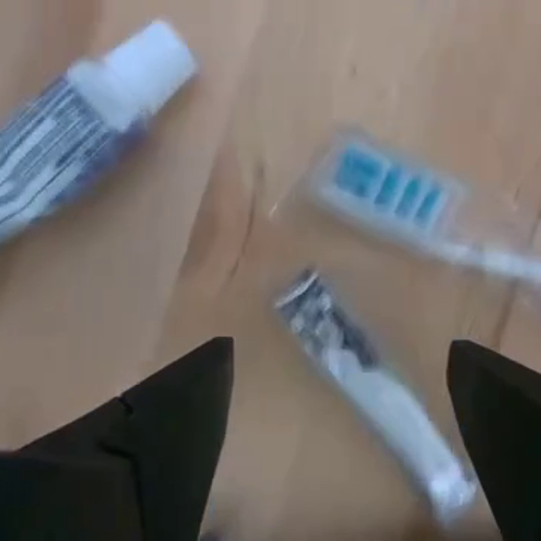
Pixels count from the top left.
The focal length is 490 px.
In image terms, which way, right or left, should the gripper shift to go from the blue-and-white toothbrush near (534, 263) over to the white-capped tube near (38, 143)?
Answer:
Left
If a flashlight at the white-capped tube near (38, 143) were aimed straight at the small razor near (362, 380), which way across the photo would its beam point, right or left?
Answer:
Right
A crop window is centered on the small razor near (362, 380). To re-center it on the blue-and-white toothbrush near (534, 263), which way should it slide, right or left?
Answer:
Right
